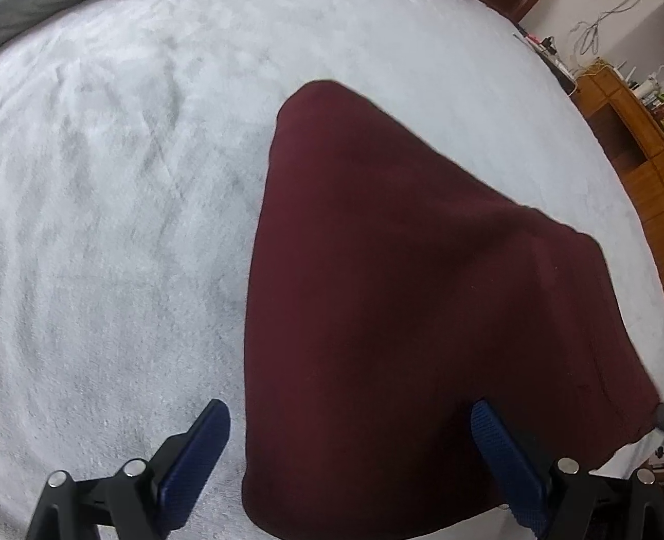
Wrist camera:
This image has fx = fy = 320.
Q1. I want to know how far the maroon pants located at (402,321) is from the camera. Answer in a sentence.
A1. From the viewpoint of this photo, the maroon pants located at (402,321) is 12.0 centimeters away.

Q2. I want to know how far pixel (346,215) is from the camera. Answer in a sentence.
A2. From the viewpoint of this photo, pixel (346,215) is 13.1 centimeters away.

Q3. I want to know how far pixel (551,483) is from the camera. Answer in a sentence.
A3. From the viewpoint of this photo, pixel (551,483) is 5.2 centimeters away.

